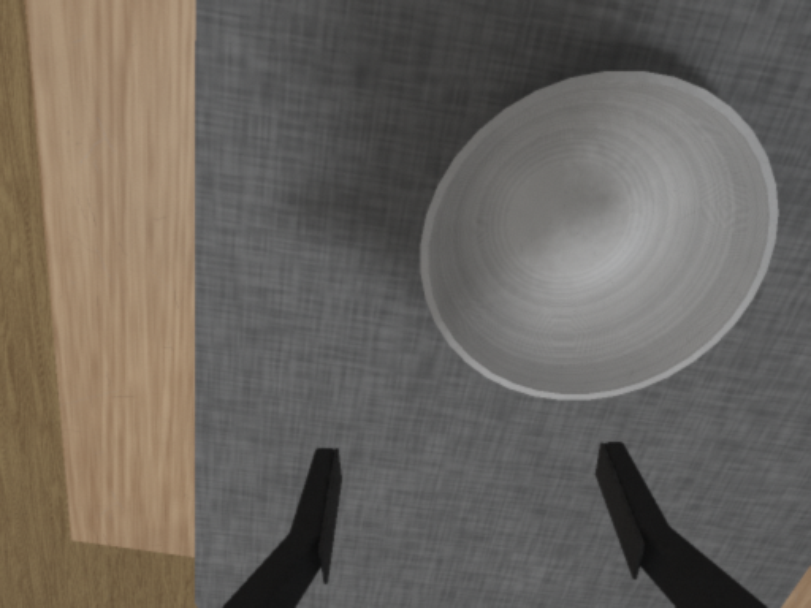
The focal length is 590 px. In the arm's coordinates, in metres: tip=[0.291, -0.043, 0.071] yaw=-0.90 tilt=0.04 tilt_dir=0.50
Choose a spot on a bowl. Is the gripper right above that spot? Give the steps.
Bowl: at (599, 235)
Going straight down, the gripper lands at: (443, 270)
Gap right in the picture ≈ 0.070 m
Gap up in the picture ≈ 0.003 m
Picture right, in the arm's axes = (cos(yaw), sin(yaw)) = (cos(-0.90), sin(-0.90)) = (0.622, -0.783)
Picture up, in the arm's axes = (-sin(yaw), cos(yaw)) = (0.783, 0.622)
Move = gap right × picture right + gap up × picture up = 0.070 × (0.622, -0.783) + 0.003 × (0.783, 0.622) = (0.046, -0.053) m
Goal = tip + move = (0.291, -0.043) + (0.046, -0.053) = (0.337, -0.096) m
Length of the move = √(0.046² + (-0.053)²) = 0.070 m
Lined up (within 0.02 m)? 0.070 ≥ 0.02, so no
